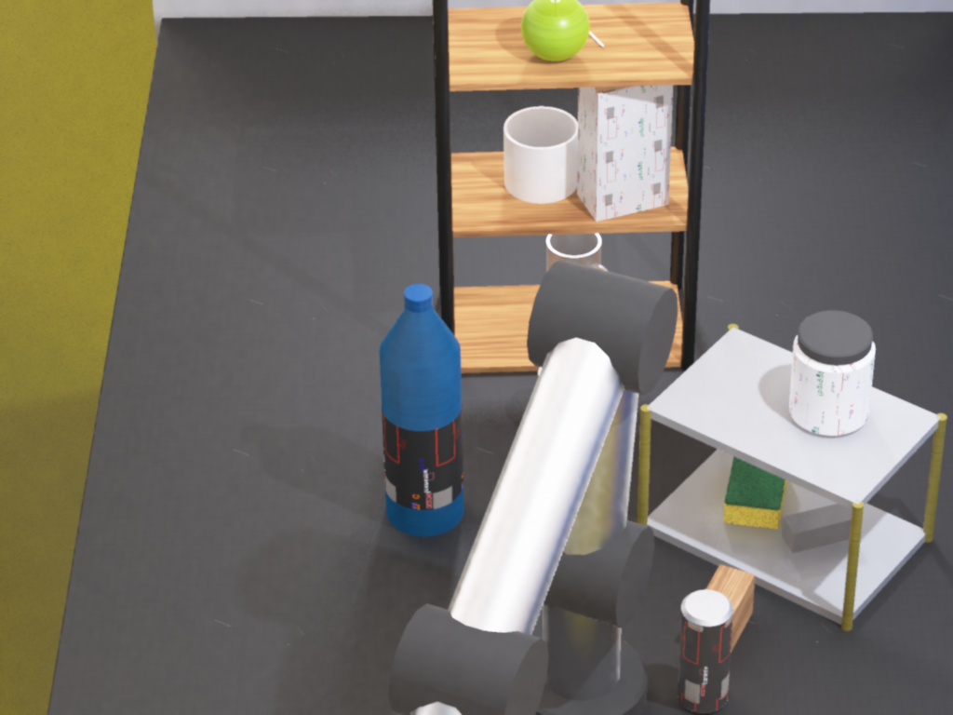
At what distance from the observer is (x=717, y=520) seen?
128.81 inches

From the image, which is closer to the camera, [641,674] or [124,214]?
[641,674]

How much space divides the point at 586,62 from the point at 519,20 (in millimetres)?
117

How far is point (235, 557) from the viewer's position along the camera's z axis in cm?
325.2

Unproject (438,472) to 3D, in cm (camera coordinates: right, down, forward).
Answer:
(-4.1, 12.6, 321.9)

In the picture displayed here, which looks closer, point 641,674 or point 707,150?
point 641,674

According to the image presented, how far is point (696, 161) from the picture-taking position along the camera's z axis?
3.31m

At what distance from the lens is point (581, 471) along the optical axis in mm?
2738

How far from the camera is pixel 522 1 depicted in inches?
161.48

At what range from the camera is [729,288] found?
3.62 metres

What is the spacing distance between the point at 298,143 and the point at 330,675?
39.02 inches

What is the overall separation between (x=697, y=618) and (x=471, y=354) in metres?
0.64

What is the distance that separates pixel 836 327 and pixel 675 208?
367mm

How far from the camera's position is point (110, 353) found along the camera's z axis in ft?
11.60

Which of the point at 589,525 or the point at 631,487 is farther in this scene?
the point at 631,487

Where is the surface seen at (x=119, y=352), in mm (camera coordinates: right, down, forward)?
(-431, -6, 3537)

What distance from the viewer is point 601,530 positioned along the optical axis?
289.1 cm
